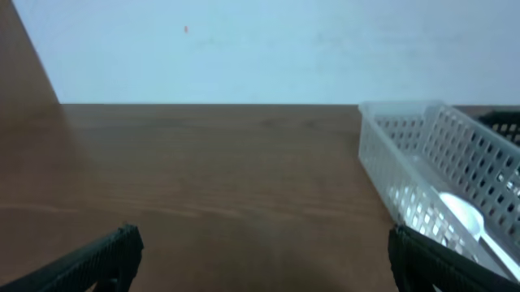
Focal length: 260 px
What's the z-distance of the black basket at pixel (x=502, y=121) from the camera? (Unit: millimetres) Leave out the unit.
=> 357
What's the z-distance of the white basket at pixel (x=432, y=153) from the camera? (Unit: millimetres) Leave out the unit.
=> 396
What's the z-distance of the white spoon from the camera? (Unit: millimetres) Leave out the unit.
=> 296
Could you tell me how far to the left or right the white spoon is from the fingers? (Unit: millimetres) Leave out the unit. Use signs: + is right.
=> 233
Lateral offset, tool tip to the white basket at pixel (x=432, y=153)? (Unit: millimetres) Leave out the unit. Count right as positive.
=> 258
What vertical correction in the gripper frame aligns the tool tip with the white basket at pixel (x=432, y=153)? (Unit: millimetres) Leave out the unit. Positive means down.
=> 112
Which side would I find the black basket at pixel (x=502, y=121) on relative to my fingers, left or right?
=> right
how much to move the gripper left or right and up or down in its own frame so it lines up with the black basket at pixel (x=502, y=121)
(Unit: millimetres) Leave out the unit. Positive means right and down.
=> 330, 54
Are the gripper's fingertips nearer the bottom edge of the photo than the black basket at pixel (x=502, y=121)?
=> yes
